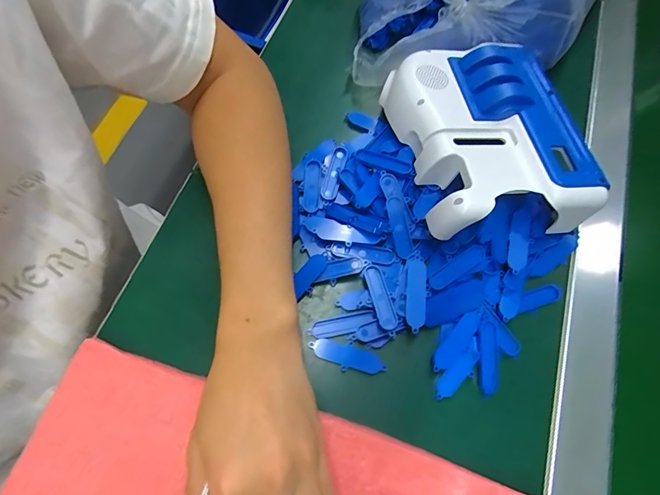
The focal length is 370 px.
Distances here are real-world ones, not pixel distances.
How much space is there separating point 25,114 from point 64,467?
0.727 ft

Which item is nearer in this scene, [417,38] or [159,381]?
[159,381]

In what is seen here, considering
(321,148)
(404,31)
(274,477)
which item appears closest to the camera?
(274,477)

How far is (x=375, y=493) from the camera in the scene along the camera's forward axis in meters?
0.244

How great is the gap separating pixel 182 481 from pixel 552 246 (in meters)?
0.331

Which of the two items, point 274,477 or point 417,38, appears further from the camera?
point 417,38

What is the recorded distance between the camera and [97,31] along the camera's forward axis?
0.701 feet

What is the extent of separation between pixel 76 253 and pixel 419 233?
0.264 meters

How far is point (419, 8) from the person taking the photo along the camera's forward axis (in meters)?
0.366

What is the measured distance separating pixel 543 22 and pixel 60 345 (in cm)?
49.7

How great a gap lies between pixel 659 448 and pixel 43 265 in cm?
95.3

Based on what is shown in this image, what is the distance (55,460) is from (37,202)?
0.170 m

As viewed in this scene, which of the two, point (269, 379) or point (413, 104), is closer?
point (269, 379)

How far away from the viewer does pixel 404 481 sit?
0.809 ft

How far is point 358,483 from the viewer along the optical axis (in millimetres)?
246

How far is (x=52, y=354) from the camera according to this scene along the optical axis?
0.301m

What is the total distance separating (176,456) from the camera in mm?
250

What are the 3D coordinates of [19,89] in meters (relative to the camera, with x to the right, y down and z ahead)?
(-0.167, -0.085, 0.200)

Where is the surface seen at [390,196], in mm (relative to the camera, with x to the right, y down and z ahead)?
(51, -43, 315)

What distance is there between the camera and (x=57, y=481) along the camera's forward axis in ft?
0.789

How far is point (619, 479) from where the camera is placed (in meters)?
0.714

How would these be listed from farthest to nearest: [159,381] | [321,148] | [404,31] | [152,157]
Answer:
[152,157]
[404,31]
[321,148]
[159,381]

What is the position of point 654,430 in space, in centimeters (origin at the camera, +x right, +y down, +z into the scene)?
(59.2, 33.3, 67.8)
